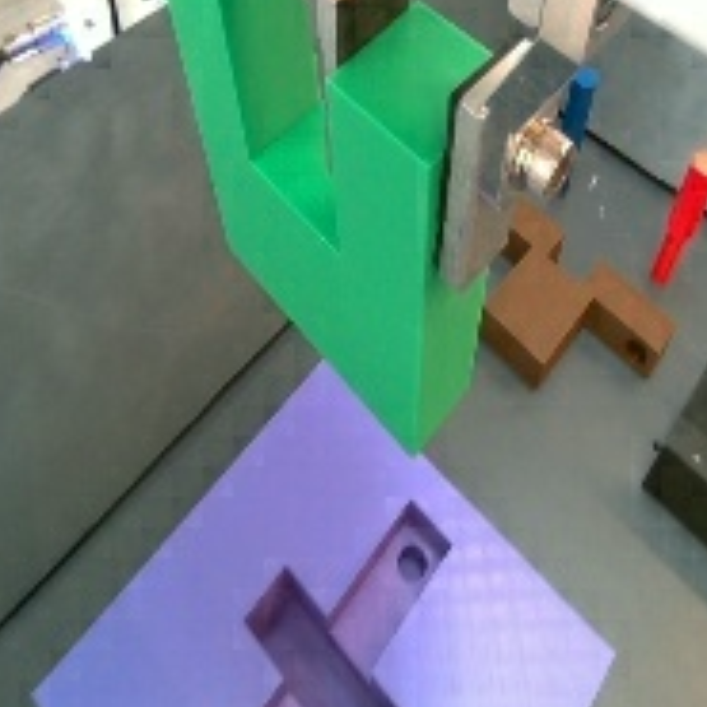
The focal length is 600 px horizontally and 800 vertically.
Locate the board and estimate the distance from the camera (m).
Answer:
(475, 636), 0.342 m

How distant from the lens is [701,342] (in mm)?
490

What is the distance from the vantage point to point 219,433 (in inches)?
18.37

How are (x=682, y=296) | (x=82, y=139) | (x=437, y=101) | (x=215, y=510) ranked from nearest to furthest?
(x=437, y=101), (x=215, y=510), (x=82, y=139), (x=682, y=296)

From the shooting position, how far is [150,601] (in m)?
0.36

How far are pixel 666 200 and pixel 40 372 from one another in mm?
551

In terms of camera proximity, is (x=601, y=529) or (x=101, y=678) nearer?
(x=101, y=678)

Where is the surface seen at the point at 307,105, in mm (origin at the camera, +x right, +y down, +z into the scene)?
(-16, -64, 203)

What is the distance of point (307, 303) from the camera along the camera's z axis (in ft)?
0.70

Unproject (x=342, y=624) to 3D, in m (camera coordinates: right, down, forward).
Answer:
(-0.007, 0.123, 0.367)

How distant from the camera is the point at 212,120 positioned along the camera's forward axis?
0.666ft

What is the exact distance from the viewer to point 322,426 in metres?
0.40

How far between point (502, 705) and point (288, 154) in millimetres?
253

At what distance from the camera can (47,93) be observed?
0.40 meters

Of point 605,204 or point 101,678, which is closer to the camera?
point 101,678

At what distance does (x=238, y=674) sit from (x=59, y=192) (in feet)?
0.86

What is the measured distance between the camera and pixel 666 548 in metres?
0.41

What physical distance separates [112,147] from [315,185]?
0.29 m
